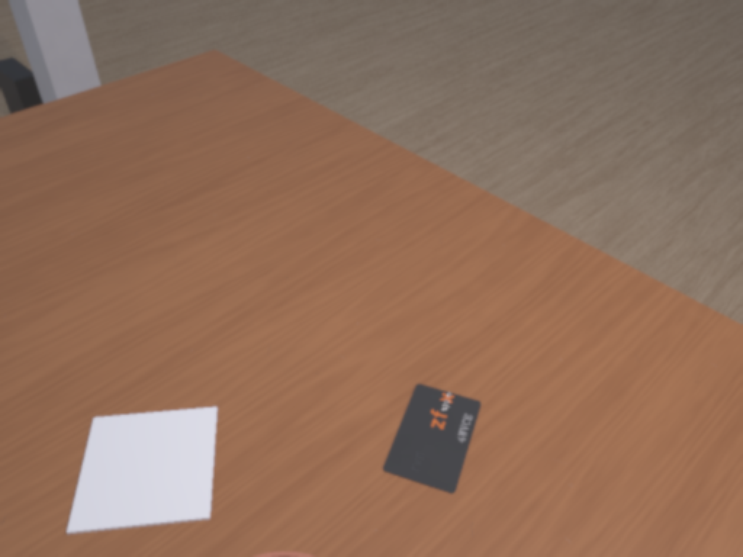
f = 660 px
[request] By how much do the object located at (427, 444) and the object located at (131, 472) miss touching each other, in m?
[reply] ~0.121 m
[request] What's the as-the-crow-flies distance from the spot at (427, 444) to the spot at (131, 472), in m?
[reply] ~0.213 m
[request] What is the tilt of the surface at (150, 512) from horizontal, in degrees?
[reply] ~0 degrees
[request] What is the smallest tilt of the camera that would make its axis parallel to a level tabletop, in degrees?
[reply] ~42 degrees
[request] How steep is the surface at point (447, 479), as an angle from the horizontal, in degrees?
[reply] ~0 degrees
